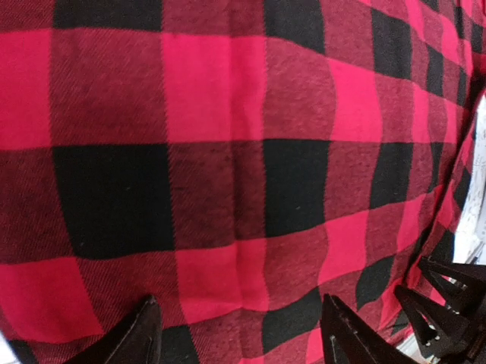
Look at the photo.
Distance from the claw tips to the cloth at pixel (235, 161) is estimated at 0.06 metres.
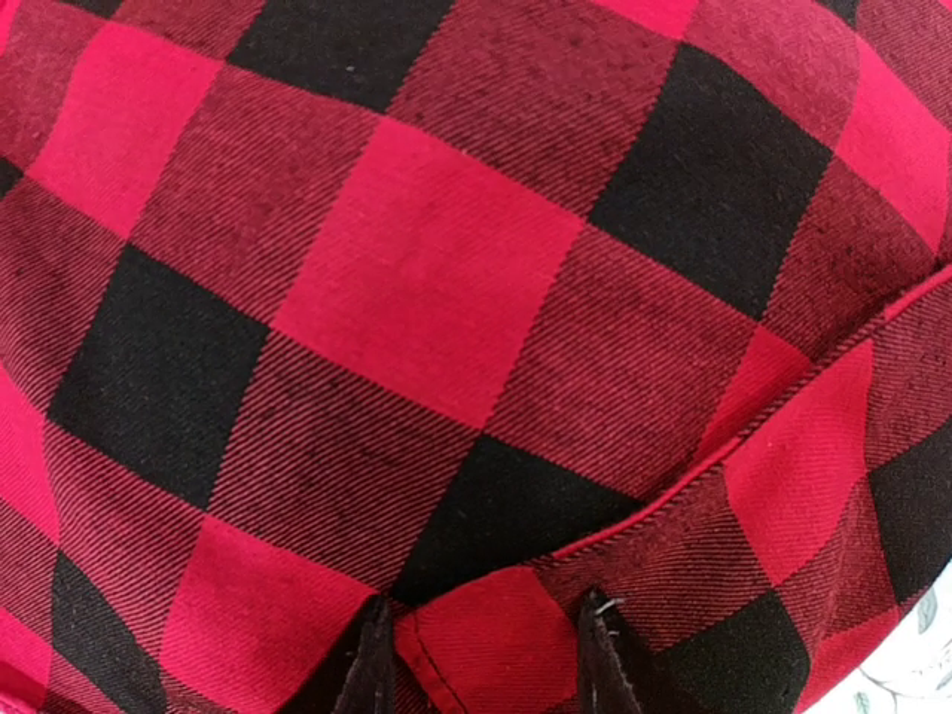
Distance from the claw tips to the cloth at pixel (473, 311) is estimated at 0.06 metres.
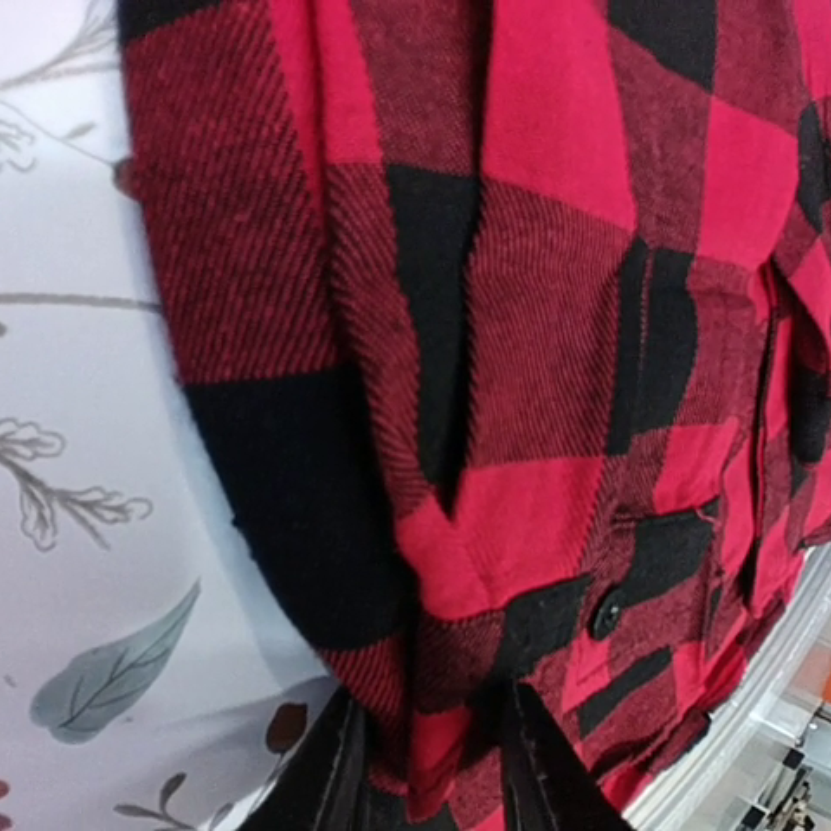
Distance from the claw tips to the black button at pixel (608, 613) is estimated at 0.04 metres.
